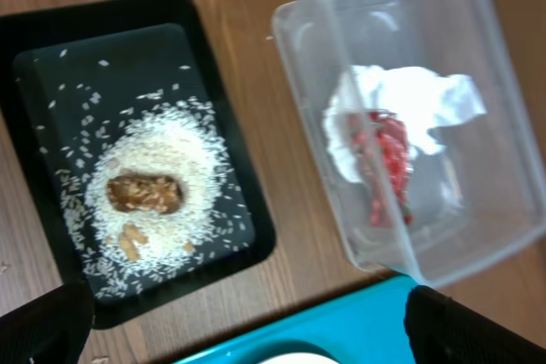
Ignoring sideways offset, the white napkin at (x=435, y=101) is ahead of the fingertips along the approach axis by 0.321m.
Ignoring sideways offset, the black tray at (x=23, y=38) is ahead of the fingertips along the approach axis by 0.248m.
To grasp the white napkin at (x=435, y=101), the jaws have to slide right.
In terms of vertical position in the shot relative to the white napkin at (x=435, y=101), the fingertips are further down.
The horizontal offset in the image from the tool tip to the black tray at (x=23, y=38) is 0.203m to the left.
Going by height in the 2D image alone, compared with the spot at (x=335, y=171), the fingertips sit lower.
